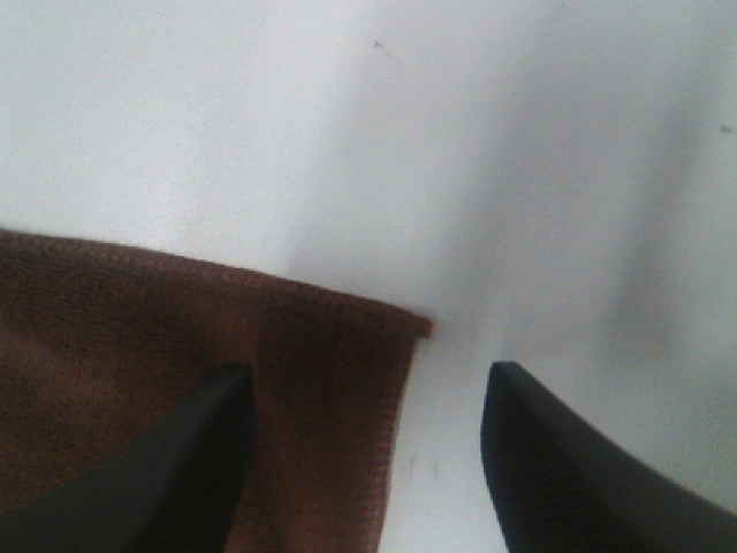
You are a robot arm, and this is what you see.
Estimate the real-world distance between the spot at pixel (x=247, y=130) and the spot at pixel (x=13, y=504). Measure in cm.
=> Close to 10.8 cm.
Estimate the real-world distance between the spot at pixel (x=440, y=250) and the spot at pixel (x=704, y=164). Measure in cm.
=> Close to 6.4 cm.
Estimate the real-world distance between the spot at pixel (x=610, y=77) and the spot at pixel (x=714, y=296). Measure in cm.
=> Close to 5.8 cm.
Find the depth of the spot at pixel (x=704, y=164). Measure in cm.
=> It's about 13.4 cm away.
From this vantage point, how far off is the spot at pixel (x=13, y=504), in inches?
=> Close to 5.6 in.
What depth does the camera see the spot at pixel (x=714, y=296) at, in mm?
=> Close to 140 mm.
